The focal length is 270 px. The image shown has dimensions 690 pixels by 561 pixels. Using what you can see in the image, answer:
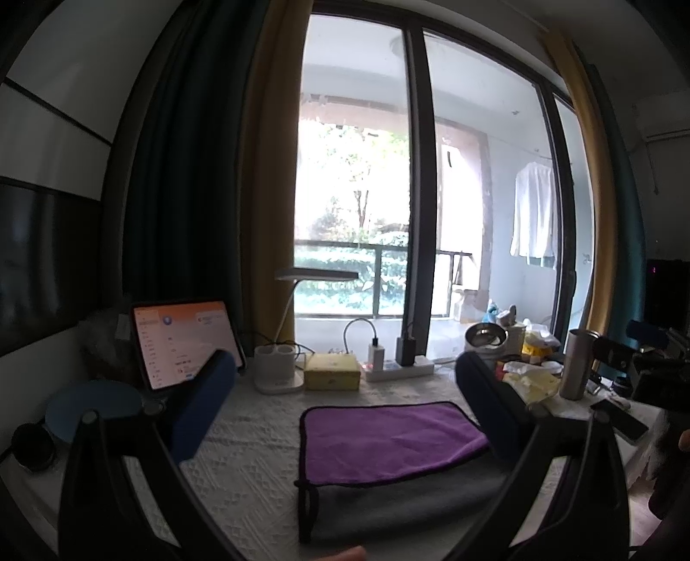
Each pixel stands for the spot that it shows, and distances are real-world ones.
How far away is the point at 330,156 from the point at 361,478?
0.80 m

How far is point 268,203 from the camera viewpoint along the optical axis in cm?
58.1

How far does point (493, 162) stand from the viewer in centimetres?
88.5

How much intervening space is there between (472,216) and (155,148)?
1.04 m

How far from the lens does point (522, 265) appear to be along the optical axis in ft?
3.31

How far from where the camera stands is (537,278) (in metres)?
1.06

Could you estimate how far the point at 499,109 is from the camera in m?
0.86

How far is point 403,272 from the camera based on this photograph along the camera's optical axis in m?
0.85

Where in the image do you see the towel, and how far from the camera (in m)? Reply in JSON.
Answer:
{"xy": [388, 436], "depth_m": 0.369}

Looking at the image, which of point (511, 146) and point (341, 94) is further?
point (511, 146)

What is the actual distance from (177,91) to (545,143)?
1.60 metres

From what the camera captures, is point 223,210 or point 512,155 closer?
point 223,210

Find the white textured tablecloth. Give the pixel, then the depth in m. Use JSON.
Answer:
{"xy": [258, 453], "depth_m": 0.305}

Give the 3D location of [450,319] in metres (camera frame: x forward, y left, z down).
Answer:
(0.929, -0.406, 0.152)

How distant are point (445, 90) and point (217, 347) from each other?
115.0cm

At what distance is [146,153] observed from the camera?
1.498 feet

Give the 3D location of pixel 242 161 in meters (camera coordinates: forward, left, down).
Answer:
(0.540, 0.234, -0.274)

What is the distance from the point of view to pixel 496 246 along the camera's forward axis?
0.95 metres

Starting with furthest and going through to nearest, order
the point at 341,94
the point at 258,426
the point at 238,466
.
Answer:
the point at 341,94, the point at 258,426, the point at 238,466
